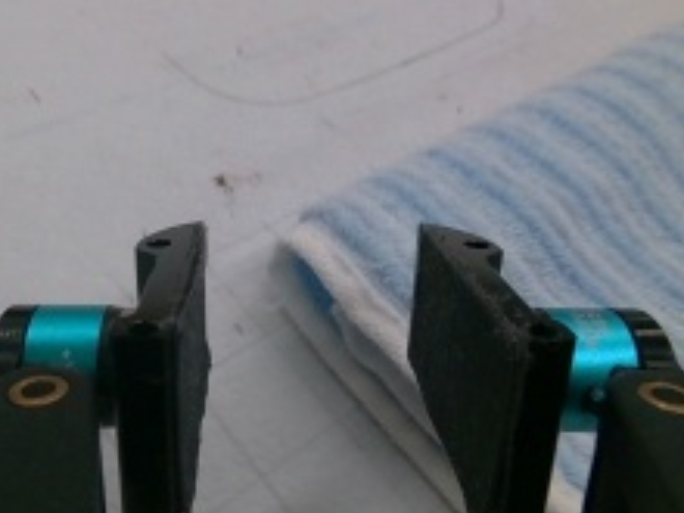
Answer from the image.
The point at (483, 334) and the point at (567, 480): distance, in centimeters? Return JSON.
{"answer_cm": 5.1}
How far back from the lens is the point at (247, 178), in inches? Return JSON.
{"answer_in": 6.9}
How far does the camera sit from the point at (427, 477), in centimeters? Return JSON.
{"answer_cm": 13.6}
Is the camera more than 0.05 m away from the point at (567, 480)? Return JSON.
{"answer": true}
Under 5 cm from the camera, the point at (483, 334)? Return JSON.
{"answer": false}
